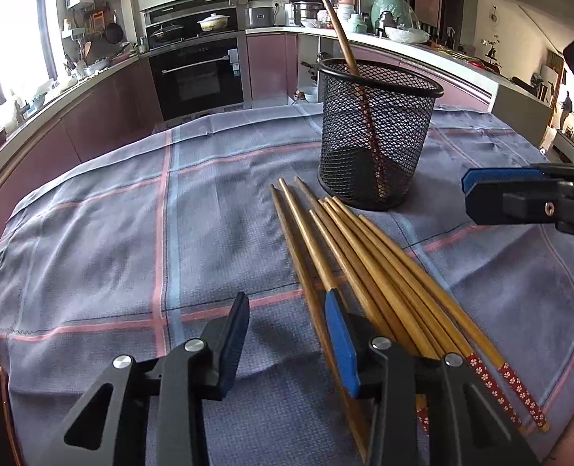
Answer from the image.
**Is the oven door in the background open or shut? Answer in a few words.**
It is shut

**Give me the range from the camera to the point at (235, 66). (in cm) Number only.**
177.3

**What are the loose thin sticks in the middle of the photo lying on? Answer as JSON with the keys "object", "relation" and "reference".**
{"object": "thin sticks", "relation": "on", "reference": "checked tablecloth"}

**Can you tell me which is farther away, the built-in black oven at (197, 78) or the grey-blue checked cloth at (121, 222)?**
built-in black oven

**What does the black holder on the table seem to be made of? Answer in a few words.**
Metal mesh

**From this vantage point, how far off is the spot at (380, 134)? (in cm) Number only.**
14.2

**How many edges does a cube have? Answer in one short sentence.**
A cube has twelve edges.

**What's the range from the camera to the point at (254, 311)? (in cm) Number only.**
13.4

